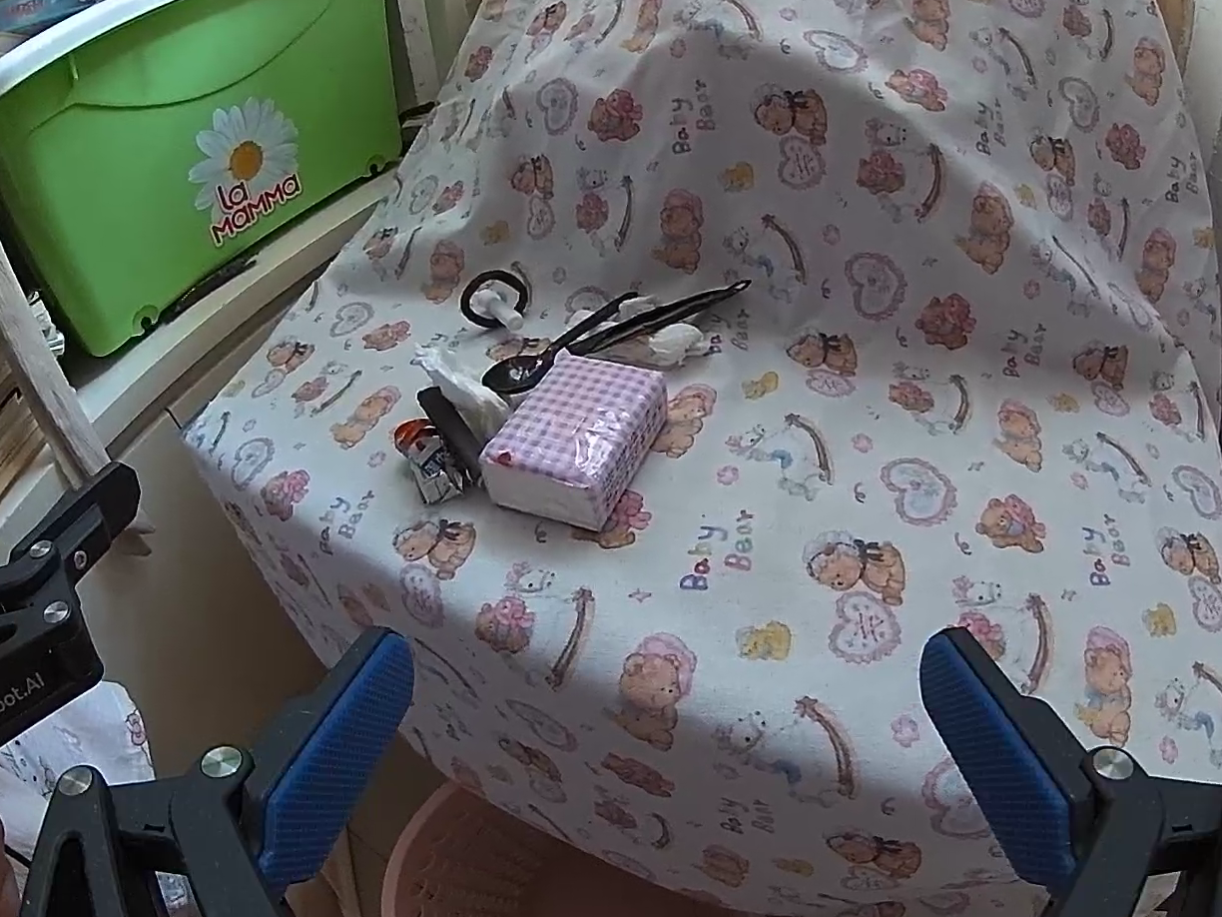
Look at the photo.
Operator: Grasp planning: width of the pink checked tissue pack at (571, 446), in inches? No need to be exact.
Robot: 2 inches
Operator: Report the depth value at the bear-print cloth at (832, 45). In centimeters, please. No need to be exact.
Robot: 25 centimeters
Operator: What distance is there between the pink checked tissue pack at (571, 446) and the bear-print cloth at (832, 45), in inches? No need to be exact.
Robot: 9 inches
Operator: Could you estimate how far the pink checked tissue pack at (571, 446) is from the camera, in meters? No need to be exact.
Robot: 0.23 meters
